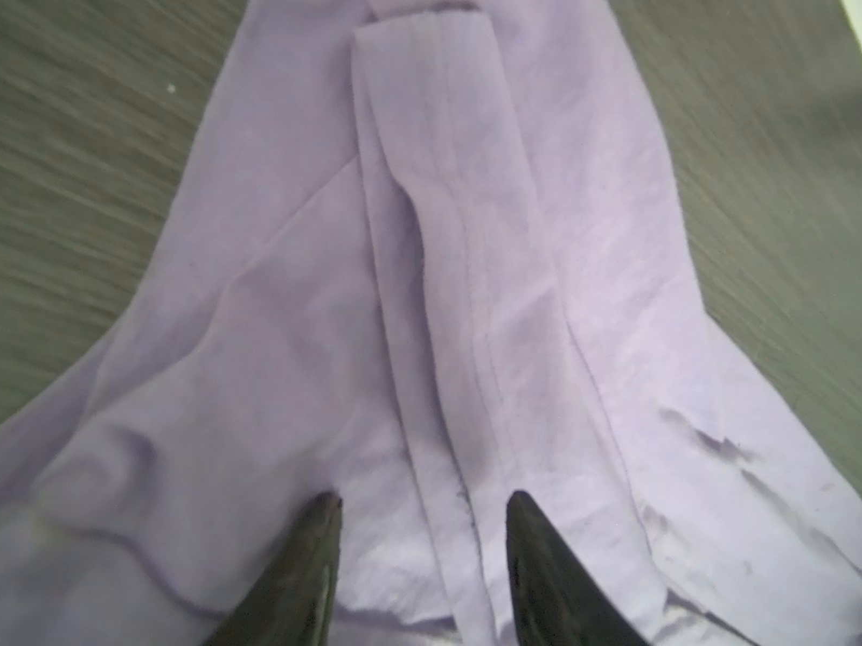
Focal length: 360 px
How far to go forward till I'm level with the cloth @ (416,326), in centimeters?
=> 3 cm
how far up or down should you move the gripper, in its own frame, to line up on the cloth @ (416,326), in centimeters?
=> 4 cm up
